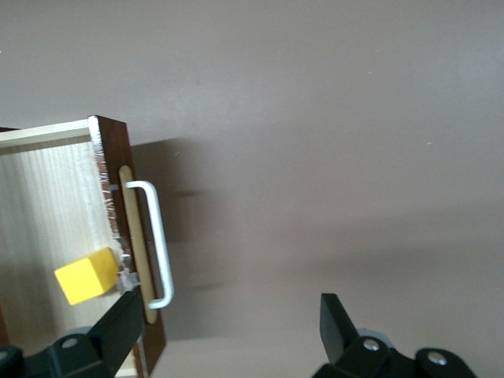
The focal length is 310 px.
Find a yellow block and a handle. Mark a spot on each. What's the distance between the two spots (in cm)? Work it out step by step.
Yellow block: pixel (88, 277), depth: about 37.3 cm
Handle: pixel (153, 202), depth: about 37.9 cm
Gap in the image plane: about 12.1 cm
Depth gap = 37.9 - 37.3 = 0.6 cm
Straight-line distance = sqrt(gap in the image plane^2 + depth gap^2) = sqrt(12.1^2 + 0.6^2) = 12.1 cm
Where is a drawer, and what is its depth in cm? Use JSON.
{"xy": [64, 192], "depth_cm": 41.2}
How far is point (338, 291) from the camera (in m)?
0.519
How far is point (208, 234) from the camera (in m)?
0.530
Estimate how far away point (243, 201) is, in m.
0.517
